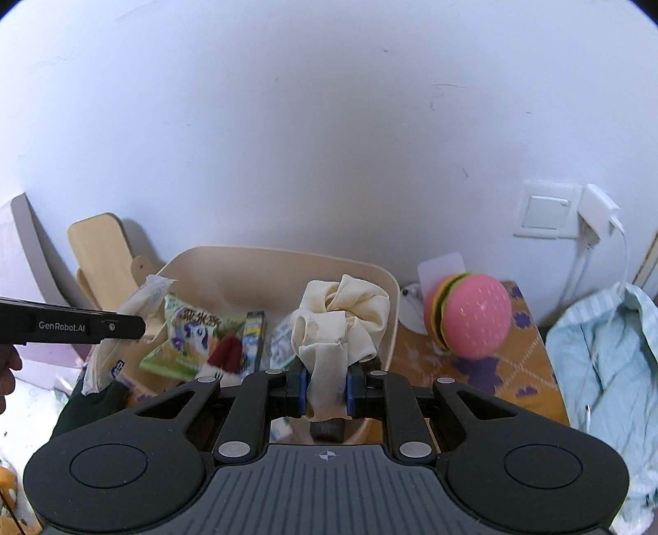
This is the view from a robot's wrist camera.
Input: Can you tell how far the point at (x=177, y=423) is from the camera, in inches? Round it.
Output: 2in
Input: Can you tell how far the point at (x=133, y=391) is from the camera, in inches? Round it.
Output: 11in
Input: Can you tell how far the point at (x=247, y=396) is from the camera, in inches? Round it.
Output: 3in
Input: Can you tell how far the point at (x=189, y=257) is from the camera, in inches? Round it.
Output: 12in
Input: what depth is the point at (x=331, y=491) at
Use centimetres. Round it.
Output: 4cm
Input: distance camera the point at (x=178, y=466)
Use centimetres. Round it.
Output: 4cm
